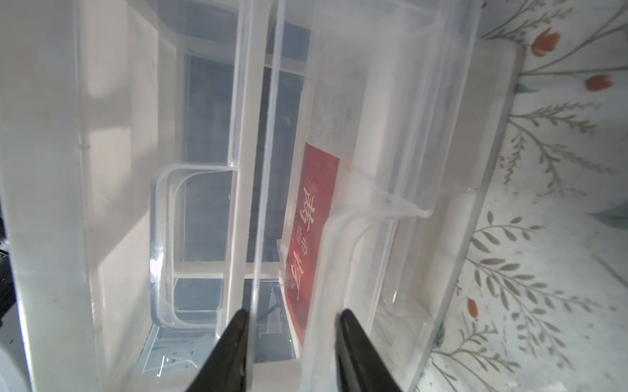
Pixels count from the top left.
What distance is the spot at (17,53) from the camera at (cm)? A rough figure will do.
6 centimeters.

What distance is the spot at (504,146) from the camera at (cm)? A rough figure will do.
14 centimeters.

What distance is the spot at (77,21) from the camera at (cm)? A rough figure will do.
7 centimeters.

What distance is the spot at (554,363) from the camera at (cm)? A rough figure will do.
11 centimeters.

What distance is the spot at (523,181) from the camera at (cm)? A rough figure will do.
13 centimeters.

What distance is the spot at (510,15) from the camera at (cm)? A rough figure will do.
13 centimeters.

